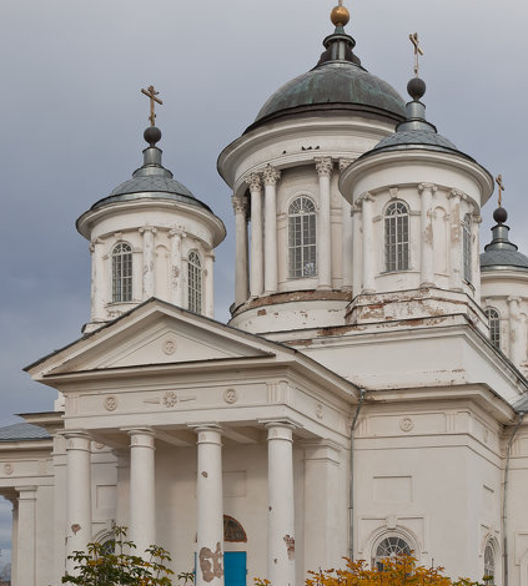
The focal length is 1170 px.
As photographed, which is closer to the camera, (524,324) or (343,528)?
(343,528)

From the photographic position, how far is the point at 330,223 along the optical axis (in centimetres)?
2901

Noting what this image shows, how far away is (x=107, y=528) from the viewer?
25.1 metres

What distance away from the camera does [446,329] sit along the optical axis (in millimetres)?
24054

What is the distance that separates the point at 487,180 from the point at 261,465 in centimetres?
860

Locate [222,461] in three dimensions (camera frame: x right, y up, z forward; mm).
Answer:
(-852, -3493, 24096)

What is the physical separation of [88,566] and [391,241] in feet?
43.1

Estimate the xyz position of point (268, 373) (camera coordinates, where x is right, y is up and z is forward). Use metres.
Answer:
(0.09, -1.49, 21.63)

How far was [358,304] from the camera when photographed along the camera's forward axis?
25.7 metres

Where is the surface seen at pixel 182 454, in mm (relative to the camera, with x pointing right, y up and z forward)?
(-1686, -3359, 24295)

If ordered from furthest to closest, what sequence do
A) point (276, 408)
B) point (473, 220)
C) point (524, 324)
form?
point (524, 324)
point (473, 220)
point (276, 408)

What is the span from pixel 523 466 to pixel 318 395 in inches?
217

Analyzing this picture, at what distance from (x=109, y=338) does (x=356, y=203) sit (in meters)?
7.02

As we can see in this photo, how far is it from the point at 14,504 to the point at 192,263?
864cm

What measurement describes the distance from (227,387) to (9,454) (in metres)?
10.8

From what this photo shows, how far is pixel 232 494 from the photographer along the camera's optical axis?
2380cm

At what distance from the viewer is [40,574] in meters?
27.8

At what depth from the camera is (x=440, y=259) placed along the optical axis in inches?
1003

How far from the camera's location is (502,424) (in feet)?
83.4

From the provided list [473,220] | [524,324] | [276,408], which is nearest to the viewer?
[276,408]

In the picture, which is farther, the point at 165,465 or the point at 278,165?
the point at 278,165

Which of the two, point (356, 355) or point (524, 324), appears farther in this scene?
point (524, 324)

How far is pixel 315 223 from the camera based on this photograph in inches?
1159
